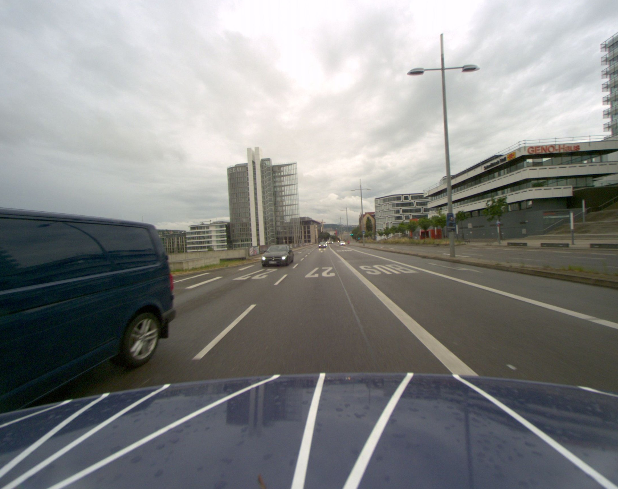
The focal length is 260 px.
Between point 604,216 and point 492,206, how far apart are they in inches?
628

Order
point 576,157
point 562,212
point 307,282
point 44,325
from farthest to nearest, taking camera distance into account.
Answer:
point 576,157 → point 562,212 → point 307,282 → point 44,325

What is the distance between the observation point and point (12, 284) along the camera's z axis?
2.24 m

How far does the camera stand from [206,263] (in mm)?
19643

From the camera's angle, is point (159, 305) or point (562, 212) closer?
point (159, 305)

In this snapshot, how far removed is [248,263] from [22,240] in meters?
17.8

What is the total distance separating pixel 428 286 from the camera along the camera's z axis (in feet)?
28.1

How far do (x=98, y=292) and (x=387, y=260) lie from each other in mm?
17785

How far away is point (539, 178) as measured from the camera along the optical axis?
47.5 m

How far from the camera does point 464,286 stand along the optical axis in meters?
8.23

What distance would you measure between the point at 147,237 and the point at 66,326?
5.61 feet

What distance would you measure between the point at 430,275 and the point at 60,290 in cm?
1133

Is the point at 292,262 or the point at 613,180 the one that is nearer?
the point at 292,262

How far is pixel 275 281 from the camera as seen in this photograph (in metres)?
11.2

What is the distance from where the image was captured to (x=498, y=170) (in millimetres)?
56227

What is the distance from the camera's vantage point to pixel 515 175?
49136 mm

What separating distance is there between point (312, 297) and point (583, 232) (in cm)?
5199

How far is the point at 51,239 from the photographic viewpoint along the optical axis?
105 inches

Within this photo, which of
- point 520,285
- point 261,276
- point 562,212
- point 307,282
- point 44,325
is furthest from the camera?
point 562,212

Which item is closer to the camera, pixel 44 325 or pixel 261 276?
pixel 44 325

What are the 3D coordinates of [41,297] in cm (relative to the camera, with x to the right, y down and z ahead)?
(-234, 46, 242)

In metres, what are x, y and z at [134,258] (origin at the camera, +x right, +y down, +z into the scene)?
(-2.33, 0.19, 3.62)

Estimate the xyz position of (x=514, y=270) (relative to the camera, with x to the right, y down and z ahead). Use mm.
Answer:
(8367, 1068, 10049)
